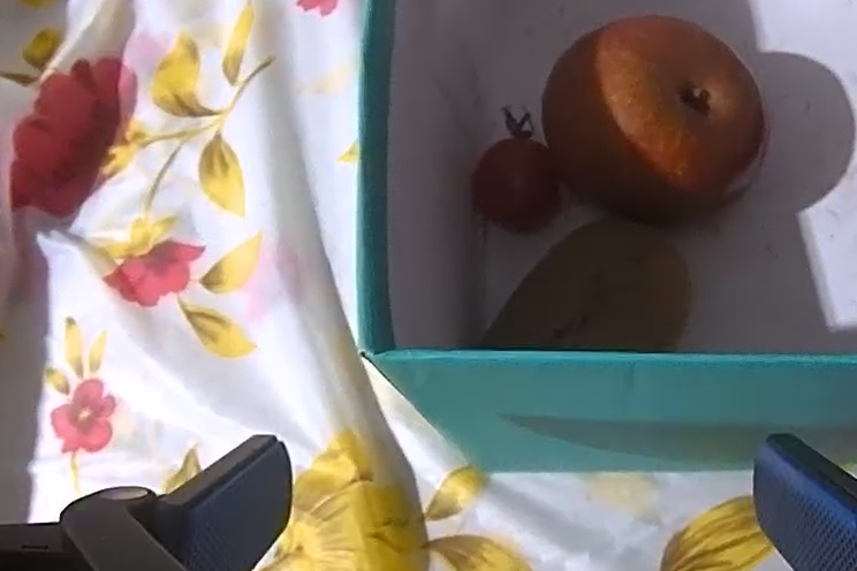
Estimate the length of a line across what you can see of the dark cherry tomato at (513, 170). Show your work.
Actual size ≈ 2.7 cm
Endpoints: (484, 154), (560, 195)
Size in the image = √((560 - 484)² + (195 - 154)²) = 86 px
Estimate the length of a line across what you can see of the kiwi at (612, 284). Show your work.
Actual size ≈ 5.1 cm
Endpoints: (519, 283), (691, 286)
Size in the image = √((691 - 519)² + (286 - 283)²) = 172 px
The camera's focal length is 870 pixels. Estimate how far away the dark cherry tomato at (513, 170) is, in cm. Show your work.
Distance = focal length · actual size / size in the image = 870 · 2.7 / 86 = 27.3 cm
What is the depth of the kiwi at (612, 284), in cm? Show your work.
Distance = focal length · actual size / size in the image = 870 · 5.1 / 172 = 25.8 cm
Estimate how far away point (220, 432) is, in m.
0.269
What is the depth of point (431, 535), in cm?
24.8
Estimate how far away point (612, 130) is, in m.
0.237
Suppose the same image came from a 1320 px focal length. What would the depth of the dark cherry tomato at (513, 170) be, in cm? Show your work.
Distance = focal length · actual size / size in the image = 1320 · 2.7 / 86 = 41.4 cm
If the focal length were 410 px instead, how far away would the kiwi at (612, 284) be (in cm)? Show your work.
Distance = focal length · actual size / size in the image = 410 · 5.1 / 172 = 12.2 cm
